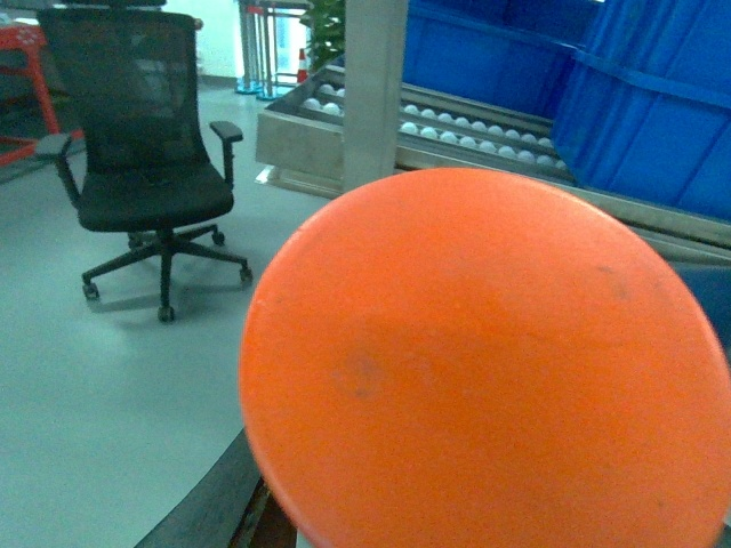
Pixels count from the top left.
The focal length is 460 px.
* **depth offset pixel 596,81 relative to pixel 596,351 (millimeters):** 659
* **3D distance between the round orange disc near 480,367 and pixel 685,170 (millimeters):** 739
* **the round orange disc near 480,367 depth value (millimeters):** 64
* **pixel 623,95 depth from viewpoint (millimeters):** 615
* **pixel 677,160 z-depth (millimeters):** 638
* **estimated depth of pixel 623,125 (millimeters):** 625
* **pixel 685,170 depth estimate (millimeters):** 644
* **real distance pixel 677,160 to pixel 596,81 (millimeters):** 187
